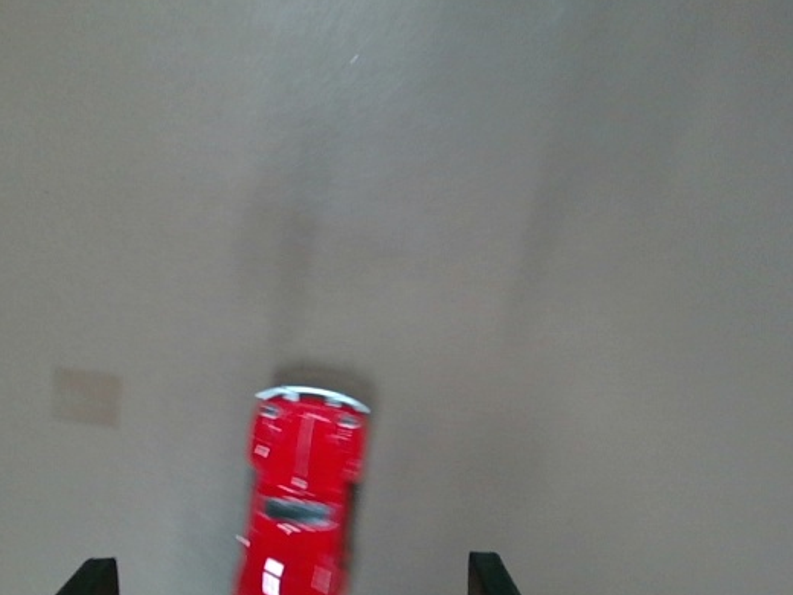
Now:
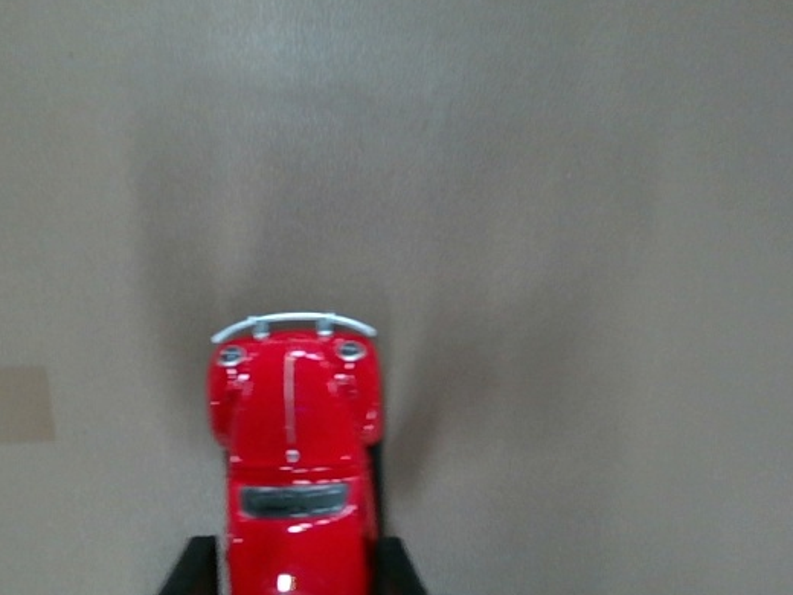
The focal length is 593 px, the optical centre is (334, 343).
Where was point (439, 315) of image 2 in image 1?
[396, 387]
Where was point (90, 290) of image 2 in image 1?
[163, 330]
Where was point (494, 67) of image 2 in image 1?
[457, 235]
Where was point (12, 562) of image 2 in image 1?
[70, 507]
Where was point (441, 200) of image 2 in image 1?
[409, 313]
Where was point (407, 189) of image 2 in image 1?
[388, 302]
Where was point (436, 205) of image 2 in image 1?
[405, 316]
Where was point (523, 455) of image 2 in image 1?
[437, 490]
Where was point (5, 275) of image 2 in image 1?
[107, 309]
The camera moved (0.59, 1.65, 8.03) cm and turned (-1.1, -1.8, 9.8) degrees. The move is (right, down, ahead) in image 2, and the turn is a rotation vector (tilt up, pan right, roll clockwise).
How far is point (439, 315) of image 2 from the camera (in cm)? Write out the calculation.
In image 1: (396, 387)
Lens distortion: small
Without the rotation = (396, 387) rotated by (1.1, 1.8, -9.8) degrees = (420, 363)
Disparity in y = 363 - 315 = 48 px
Pixels from centre = 363 - 343 = 20 px
Depth = (focal length * move down - pixels from centre * move ahead) / disparity = (593 * 1.65 - 20 * 8.03) / 48 = (978.45 - 160.6) / 48 = 817.85 / 48 = 17.0 cm
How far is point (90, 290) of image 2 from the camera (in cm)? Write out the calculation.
In image 1: (163, 330)
Lens distortion: small
Without the rotation = (163, 330) rotated by (1.1, 1.8, -9.8) degrees = (182, 346)
Disparity in x = 182 - 90 = 92 px
Pixels from centre = 182 - 334 = -152 px
Depth = (focal length * move right - pixels from centre * move ahead) / disparity = (593 * 0.59 - (-152) * 8.03) / 92 = (349.87 - (-1220.56)) / 92 = 1570.43 / 92 = 17.1 cm
